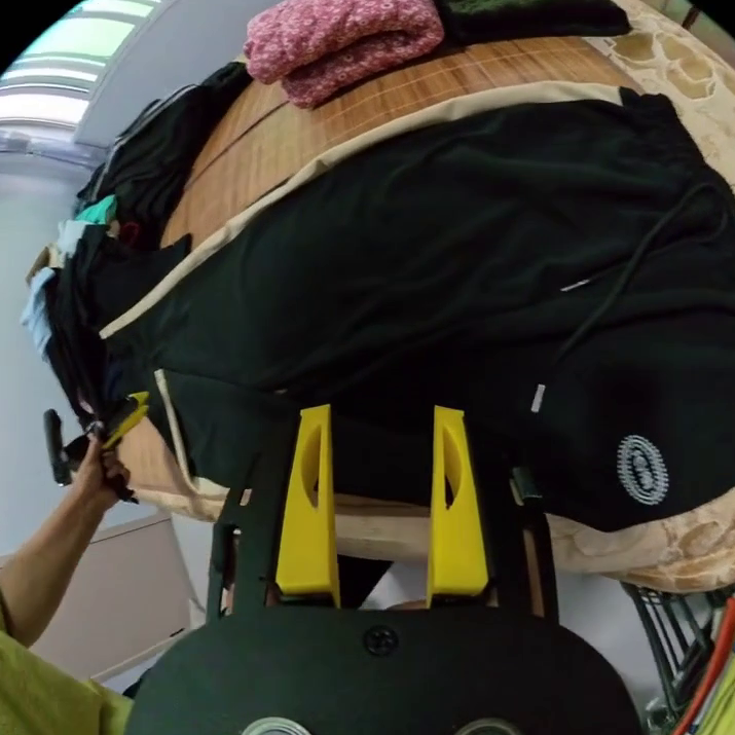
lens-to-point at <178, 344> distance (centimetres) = 55.2
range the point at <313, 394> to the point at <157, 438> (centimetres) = 56.3
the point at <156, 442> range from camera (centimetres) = 61.3
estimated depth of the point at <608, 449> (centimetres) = 17.5
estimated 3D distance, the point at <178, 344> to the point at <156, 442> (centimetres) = 27.7
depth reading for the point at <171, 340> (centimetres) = 57.3
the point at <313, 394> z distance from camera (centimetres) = 33.5
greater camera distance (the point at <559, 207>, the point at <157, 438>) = point at <157, 438>
